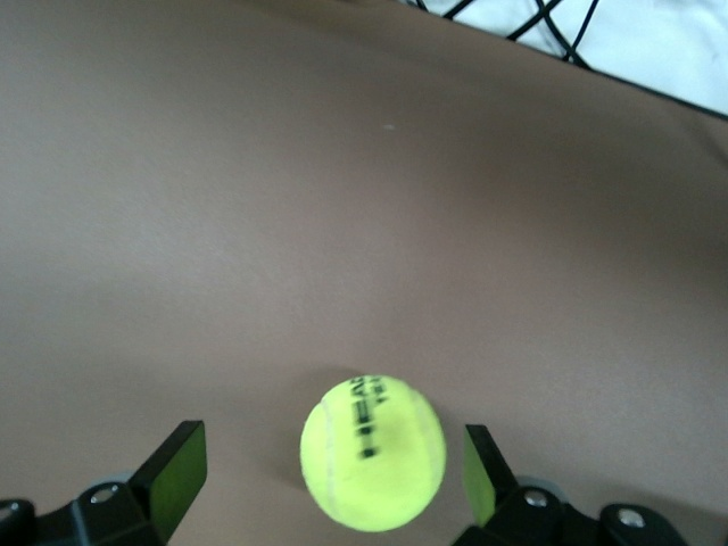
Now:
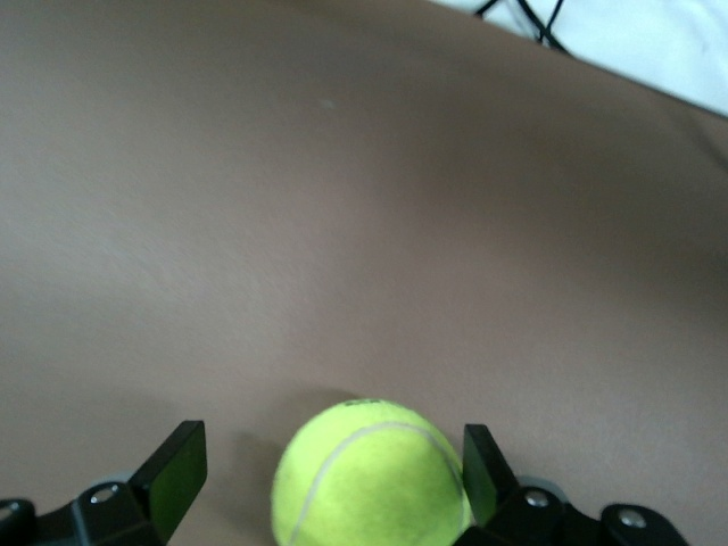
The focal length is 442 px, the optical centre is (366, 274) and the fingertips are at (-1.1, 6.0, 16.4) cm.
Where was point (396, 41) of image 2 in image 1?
[441, 65]
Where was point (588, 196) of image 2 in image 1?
[605, 194]
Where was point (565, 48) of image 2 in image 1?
[588, 64]
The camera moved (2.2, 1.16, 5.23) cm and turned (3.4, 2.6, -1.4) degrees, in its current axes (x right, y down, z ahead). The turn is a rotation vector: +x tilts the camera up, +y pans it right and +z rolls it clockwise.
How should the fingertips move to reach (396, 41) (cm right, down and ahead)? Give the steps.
In image 1: (441, 65)
Lens distortion: small
With the camera's turn undone = (441, 65) rotated by (-3.4, -2.6, 1.4) degrees = (423, 99)
Parallax in y = 99 - 41 = 58 px
Pixels from centre = 99 - 274 = -175 px
Depth = (focal length × move down - pixels from centre × move ahead) / parallax = (442 × 1.16 - (-175) × 5.23) / 58 = (512.72 - (-915.25)) / 58 = 1427.97 / 58 = 24.6 cm
Right of the camera ≈ 1.7 cm
Down from the camera ≈ -13.1 cm
From the fingertips = (right, down, depth) - fingertips = (1.7, -13.1, 24.6) - (-1.1, 6.0, 16.4) = (2.8, -19.1, 8.2) cm
Is that point where the fingertips would close? no
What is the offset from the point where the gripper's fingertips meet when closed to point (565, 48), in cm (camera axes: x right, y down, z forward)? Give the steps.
In image 1: (588, 64)
Lens distortion: small
With the camera's turn undone = (588, 64) rotated by (-3.4, -2.6, 1.4) degrees = (563, 104)
Parallax in y = 104 - 48 = 56 px
Pixels from centre = 104 - 274 = -170 px
Depth = (focal length × move down - pixels from centre × move ahead) / parallax = (442 × 1.16 - (-170) × 5.23) / 56 = (512.72 - (-889.1)) / 56 = 1401.82 / 56 = 25.0 cm
Right of the camera ≈ 11.4 cm
Down from the camera ≈ -13.0 cm
From the fingertips = (right, down, depth) - fingertips = (11.4, -13.0, 25.0) - (-1.1, 6.0, 16.4) = (12.5, -19.0, 8.6) cm
Is that point where the fingertips would close? no
